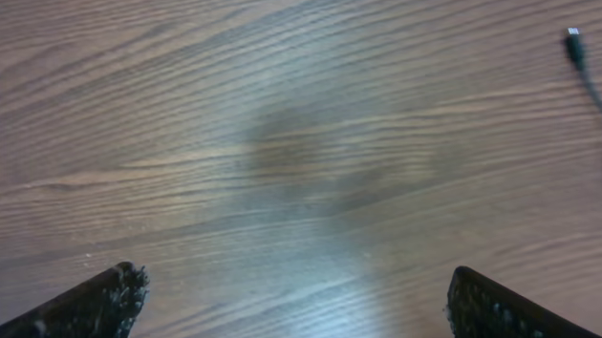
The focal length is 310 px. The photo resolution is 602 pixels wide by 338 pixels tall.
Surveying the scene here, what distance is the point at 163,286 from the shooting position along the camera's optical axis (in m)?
0.32

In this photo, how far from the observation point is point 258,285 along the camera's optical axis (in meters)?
0.33

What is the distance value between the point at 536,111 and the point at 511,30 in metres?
0.08

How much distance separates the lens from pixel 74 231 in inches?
12.22

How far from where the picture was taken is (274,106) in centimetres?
29.7

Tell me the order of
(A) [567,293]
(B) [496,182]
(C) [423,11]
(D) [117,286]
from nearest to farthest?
(D) [117,286] < (C) [423,11] < (B) [496,182] < (A) [567,293]

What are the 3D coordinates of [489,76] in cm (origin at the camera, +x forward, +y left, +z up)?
(29.9, -18.3, 9.0)

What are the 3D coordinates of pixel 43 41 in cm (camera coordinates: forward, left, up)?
(28.2, 23.7, 11.8)

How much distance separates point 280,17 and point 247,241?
0.22m

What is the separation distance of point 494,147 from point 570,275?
171 millimetres

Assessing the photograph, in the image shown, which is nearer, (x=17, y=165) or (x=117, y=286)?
(x=117, y=286)

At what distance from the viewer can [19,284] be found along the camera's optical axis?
0.32 m

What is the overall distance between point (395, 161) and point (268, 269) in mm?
171

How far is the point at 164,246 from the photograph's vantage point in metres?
0.32

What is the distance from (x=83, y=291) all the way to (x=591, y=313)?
1.570 ft

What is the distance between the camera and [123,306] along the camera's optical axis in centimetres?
8.2

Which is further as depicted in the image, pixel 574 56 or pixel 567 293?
pixel 567 293

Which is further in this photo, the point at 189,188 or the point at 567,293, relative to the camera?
the point at 567,293

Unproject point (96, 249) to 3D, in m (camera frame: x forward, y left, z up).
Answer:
(0.314, 0.210, -0.083)

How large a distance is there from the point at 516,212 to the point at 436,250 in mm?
92

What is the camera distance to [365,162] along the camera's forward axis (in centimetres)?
30.8

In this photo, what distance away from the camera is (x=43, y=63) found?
0.28m

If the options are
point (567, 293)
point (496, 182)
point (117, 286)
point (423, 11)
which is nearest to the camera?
point (117, 286)
